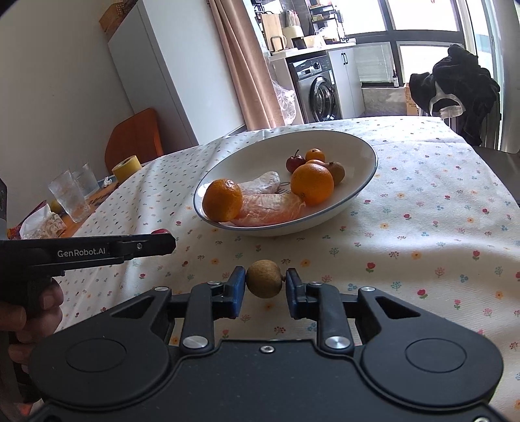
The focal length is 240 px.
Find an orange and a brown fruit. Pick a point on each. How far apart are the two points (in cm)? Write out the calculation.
Orange: at (223, 197), depth ≈ 20.2 cm
Brown fruit: at (264, 274), depth ≈ 12.8 cm
Difference across the image ≈ 5.9 cm
Depth difference = 20.2 − 12.8 = 7.4 cm
Distance = √(difference across the image² + depth difference²) = √(5.9² + 7.4²) = 9.5 cm
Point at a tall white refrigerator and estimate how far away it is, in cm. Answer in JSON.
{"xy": [166, 52], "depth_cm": 81.2}
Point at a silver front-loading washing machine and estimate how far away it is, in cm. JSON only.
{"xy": [313, 78], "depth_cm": 159.6}
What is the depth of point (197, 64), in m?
0.943
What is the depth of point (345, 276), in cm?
17.1
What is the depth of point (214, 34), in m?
0.956
